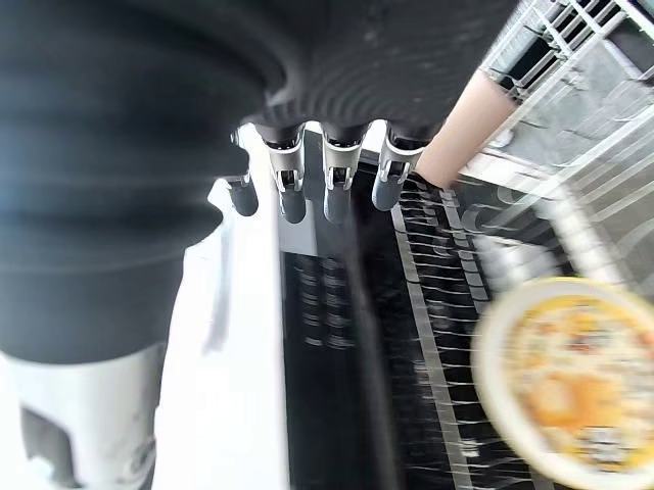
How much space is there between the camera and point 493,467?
13.05 inches

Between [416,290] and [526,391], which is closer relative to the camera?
[526,391]

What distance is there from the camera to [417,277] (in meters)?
0.423

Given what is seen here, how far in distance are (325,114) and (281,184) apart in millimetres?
82

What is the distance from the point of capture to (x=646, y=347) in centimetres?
27.5

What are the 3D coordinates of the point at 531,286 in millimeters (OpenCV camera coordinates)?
(241, 28, 352)

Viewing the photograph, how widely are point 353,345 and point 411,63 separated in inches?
12.25

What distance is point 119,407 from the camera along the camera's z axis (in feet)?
0.205

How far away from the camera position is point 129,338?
0.060 m

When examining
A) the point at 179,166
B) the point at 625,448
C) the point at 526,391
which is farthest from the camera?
the point at 526,391

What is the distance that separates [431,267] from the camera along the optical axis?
17.26 inches

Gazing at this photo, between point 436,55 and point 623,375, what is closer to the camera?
point 436,55

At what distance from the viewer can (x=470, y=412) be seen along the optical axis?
1.166ft

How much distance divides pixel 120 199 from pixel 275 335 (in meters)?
0.266

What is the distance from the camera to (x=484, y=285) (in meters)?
0.452

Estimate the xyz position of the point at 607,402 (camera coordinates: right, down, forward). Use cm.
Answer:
(27.0, 13.0, 29.0)

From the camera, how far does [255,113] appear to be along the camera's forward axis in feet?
0.203

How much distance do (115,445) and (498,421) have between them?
38.3 cm

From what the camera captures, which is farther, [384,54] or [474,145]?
[474,145]

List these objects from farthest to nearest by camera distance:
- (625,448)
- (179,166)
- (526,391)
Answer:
(526,391) > (625,448) > (179,166)

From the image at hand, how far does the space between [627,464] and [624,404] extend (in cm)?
5.0

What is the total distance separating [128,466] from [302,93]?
8.9 centimetres

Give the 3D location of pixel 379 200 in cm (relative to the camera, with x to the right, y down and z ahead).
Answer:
(3.6, -3.1, 16.6)
